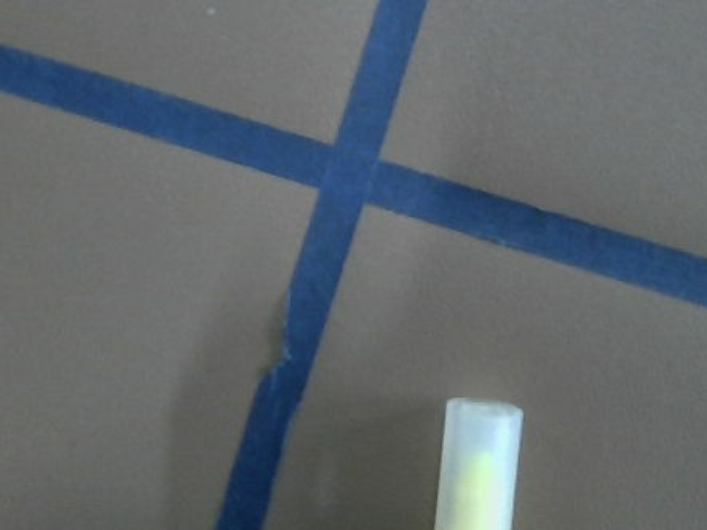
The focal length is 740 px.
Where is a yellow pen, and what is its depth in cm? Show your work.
Location: (481, 428)
Endpoints: (437, 497), (513, 505)
Span in pixels = √((513 - 437)² + (505 - 497)²) = 76 px
Physical span ≈ 1.6 cm
Distance from the camera = focal length · physical span / span in pixels = 740 · 1.6 / 76 = 15.6 cm
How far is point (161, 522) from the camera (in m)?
0.161
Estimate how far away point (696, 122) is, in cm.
16.1
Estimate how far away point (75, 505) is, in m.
0.162
